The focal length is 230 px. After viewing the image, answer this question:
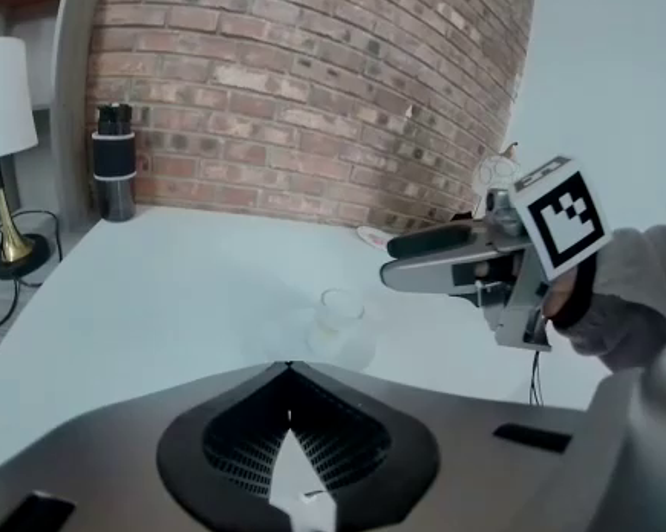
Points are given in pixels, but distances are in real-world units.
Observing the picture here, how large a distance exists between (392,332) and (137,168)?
68.1cm

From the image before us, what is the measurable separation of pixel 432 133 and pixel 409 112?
0.121m

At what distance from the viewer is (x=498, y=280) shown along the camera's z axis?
0.171 m

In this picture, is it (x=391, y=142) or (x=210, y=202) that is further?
(x=391, y=142)

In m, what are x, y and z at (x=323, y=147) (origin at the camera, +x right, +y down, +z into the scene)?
(-0.017, -0.320, 0.582)

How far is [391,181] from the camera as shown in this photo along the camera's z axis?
0.728 m

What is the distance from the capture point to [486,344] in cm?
46.8

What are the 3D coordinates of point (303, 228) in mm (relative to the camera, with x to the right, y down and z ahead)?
(-81, -107, 647)

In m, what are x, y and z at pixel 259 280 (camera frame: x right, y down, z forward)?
(-0.130, 0.027, 0.396)

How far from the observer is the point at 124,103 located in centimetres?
31.9

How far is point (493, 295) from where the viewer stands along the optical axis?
18.7 cm

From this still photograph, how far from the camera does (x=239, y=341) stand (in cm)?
27.7

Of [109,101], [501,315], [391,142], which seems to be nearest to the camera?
[501,315]

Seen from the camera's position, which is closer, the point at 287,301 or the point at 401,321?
the point at 287,301

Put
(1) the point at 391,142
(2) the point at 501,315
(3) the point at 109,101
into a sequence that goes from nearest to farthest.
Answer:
(2) the point at 501,315 → (3) the point at 109,101 → (1) the point at 391,142

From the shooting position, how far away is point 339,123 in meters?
0.559

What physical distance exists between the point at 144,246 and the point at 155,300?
0.156 meters

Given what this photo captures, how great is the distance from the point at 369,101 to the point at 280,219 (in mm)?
417

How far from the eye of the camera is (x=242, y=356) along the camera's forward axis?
0.261 m

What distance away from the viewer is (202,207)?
21.34 inches

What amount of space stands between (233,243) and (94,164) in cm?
34.7

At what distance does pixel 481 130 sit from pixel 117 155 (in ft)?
3.682

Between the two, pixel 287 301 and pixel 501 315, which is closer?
pixel 501 315
